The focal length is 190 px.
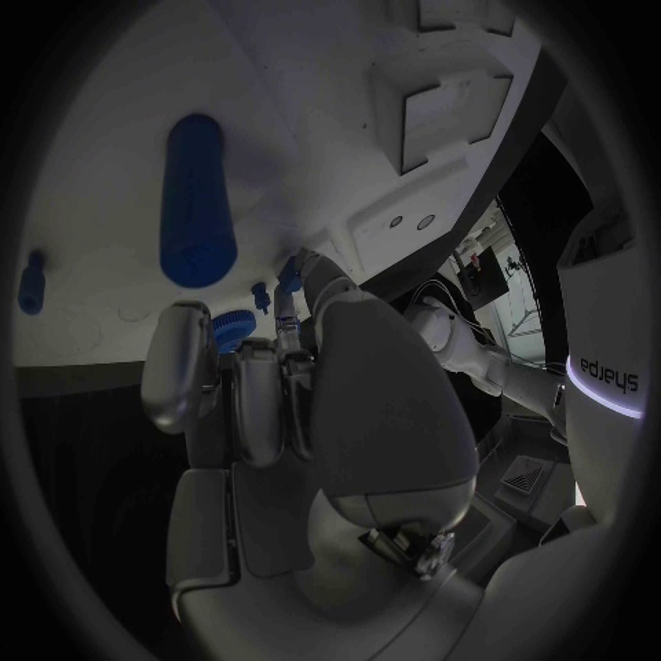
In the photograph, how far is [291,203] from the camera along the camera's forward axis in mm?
94

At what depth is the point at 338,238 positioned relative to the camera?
0.487 ft

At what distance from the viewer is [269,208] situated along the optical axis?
0.09m

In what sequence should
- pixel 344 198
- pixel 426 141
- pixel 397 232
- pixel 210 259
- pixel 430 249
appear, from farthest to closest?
1. pixel 430 249
2. pixel 397 232
3. pixel 344 198
4. pixel 426 141
5. pixel 210 259

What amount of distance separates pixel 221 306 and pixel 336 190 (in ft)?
0.40

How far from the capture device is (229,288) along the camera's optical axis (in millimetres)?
133

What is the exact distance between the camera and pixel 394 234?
6.54 inches

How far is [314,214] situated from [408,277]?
38.0 centimetres

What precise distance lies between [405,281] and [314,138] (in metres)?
0.44

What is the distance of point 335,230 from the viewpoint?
137 mm

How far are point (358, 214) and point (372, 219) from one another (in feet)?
0.04

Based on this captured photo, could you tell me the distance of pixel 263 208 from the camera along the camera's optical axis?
0.09m

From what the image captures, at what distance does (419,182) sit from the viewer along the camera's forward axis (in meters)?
0.11

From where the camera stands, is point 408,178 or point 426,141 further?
point 408,178

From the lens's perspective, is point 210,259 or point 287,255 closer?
point 210,259

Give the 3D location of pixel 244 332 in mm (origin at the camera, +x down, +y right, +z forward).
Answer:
(3, -86, 185)

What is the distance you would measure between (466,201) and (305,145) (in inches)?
8.60

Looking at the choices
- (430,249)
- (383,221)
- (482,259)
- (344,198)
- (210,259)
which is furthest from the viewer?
(482,259)

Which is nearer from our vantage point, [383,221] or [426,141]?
[426,141]

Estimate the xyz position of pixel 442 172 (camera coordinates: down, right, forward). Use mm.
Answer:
(-98, 92, 108)

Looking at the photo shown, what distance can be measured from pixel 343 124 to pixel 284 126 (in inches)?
1.36

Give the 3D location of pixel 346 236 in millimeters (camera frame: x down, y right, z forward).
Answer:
(-64, 18, 150)

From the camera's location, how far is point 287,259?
0.14 m
